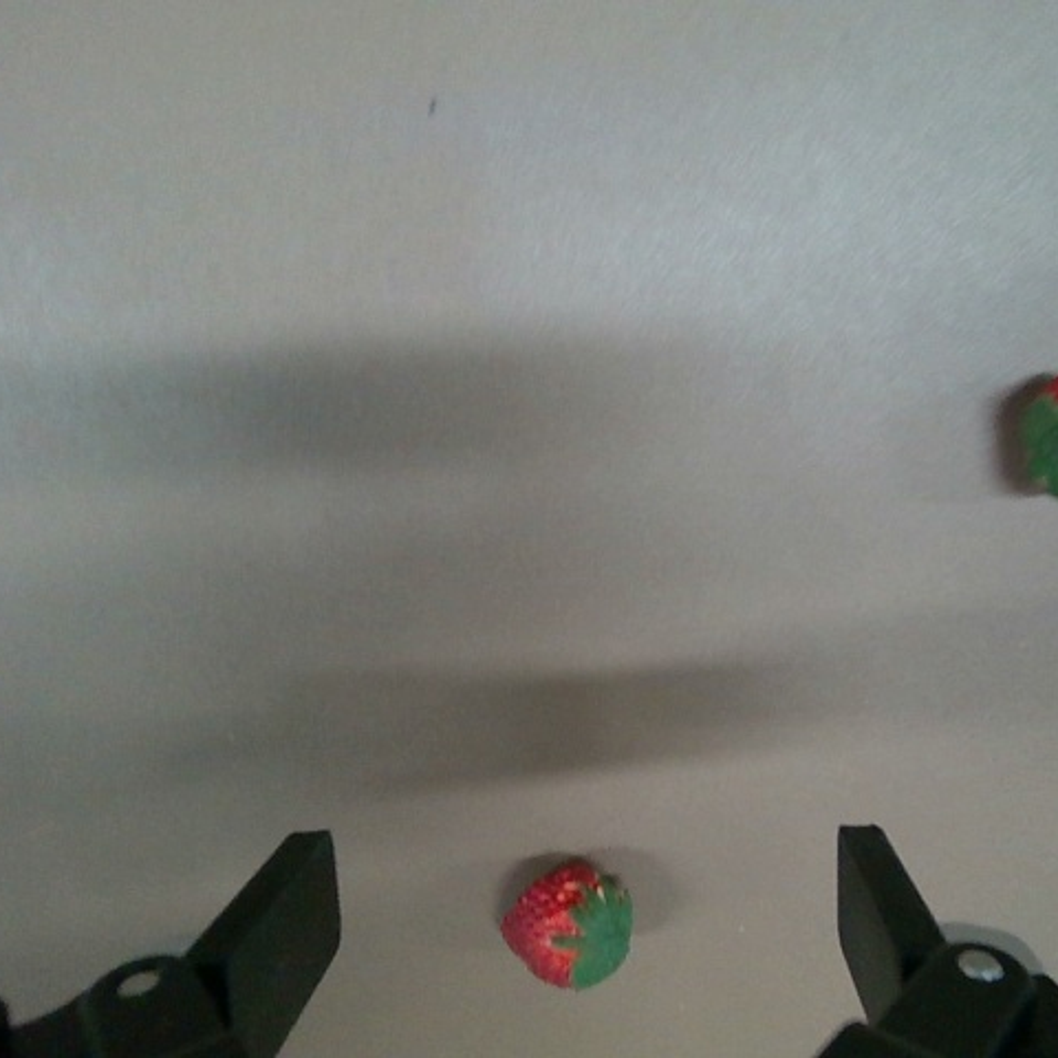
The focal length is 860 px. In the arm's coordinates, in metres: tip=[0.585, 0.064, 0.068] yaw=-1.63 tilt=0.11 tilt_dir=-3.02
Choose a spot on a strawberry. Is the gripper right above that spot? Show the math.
Strawberry: pixel (567, 926)
Going straight down, the gripper lands at: (597, 688)
Gap right in the picture ≈ -0.009 m
Gap up in the picture ≈ -0.064 m
Picture right, in the arm's axes = (cos(yaw), sin(yaw)) = (cos(-1.63), sin(-1.63)) = (-0.059, -0.998)
Picture up, in the arm's axes = (-sin(yaw), cos(yaw)) = (0.998, -0.059)
Move = gap right × picture right + gap up × picture up = -0.009 × (-0.059, -0.998) + (-0.064) × (0.998, -0.059) = (-0.063, 0.013) m
New position = tip + move = (0.585, 0.064) + (-0.063, 0.013) = (0.522, 0.077) m
Length of the move = √((-0.063)² + 0.013²) = 0.064 m
Lined up (within 0.02 m)? 0.064 ≥ 0.02, so no
